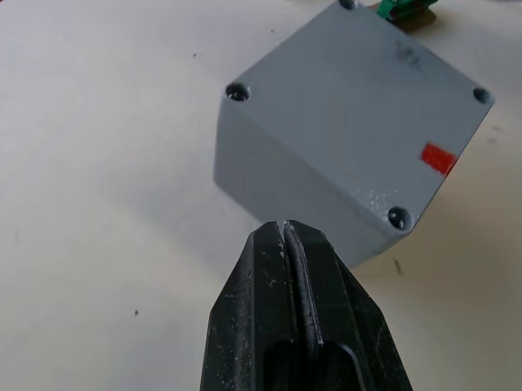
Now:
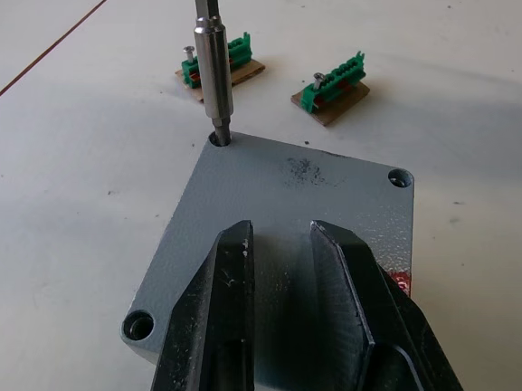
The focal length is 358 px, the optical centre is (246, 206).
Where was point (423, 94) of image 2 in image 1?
[483, 31]
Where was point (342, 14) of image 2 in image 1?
out of view
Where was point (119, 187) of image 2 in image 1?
[205, 54]
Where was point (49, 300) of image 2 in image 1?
[141, 136]
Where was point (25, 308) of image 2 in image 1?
[120, 139]
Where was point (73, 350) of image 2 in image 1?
[164, 180]
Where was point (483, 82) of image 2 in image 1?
out of view
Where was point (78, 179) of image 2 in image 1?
[166, 40]
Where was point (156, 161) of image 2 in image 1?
[239, 38]
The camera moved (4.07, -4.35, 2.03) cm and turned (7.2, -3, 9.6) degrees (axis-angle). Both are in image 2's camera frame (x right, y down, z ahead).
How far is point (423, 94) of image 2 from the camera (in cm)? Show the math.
Same point in image 1: (483, 31)
Lens distortion: too large to triangulate
Depth by eye ≈ 22.1 cm
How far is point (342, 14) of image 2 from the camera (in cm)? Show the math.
Same point in image 1: out of view, so can't triangulate
Depth by eye ≈ 26.1 cm
